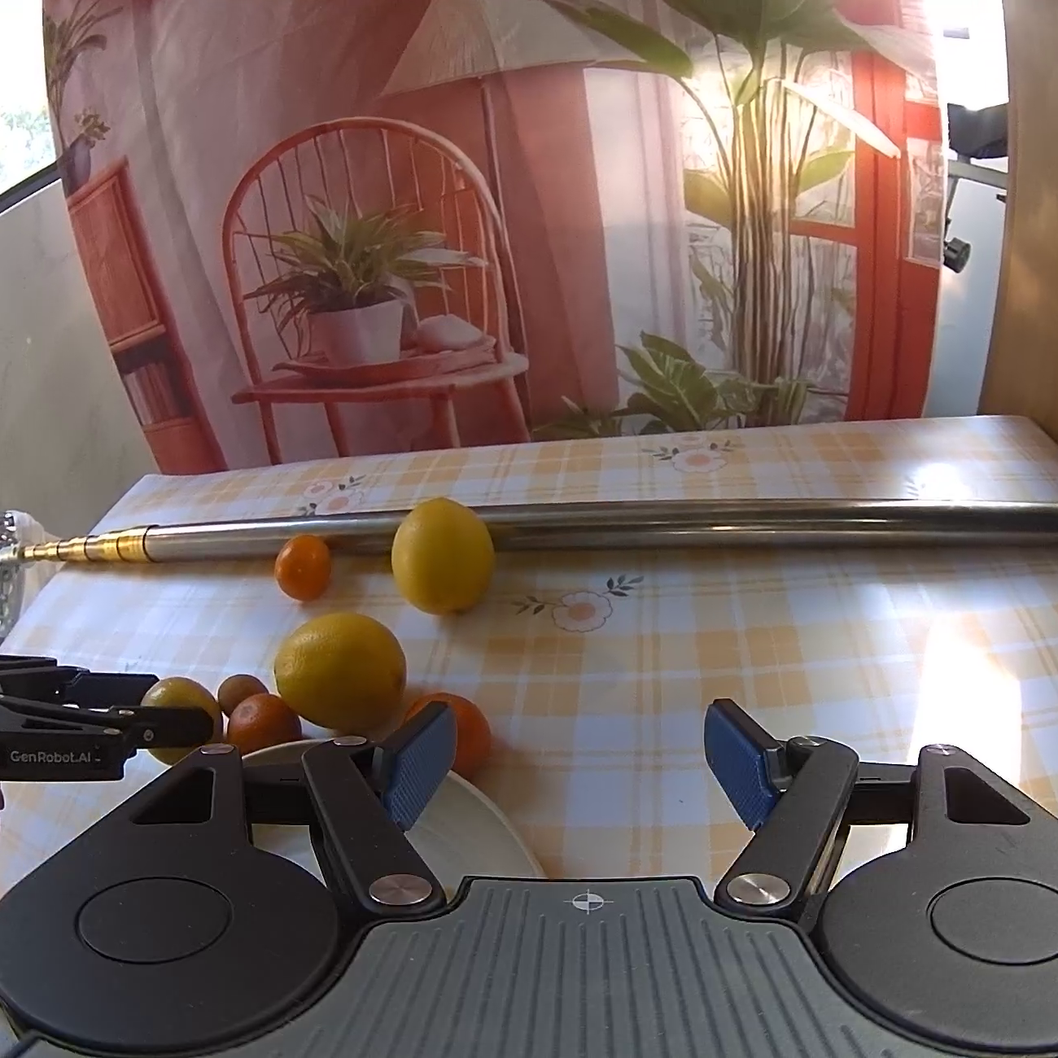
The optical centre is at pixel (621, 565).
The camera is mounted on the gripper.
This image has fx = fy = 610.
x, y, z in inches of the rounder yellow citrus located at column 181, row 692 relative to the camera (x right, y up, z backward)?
(-7.5, -2.3, -9.5)
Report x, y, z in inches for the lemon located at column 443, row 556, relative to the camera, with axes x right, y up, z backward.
(-2.7, 0.2, -11.6)
